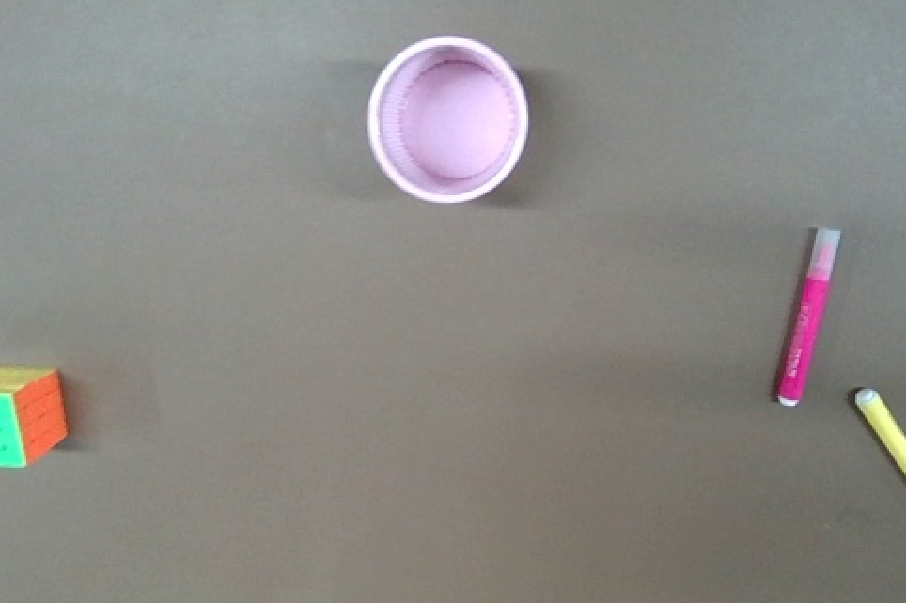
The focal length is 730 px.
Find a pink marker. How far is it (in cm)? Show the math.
Location: (801, 352)
Edge pixels: (787, 403), (830, 230)
Size in pixels = sqrt((830 - 787)^2 + (403 - 230)^2) = 178 px
Actual size ≈ 12.8 cm
Distance = focal length * actual size / size in pixels = 730 * 12.8 / 178 = 52.5 cm
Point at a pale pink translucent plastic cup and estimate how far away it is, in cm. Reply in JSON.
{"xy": [450, 102], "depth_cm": 49.0}
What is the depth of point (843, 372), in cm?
54.3
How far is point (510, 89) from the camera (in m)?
0.43
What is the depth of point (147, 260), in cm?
55.0
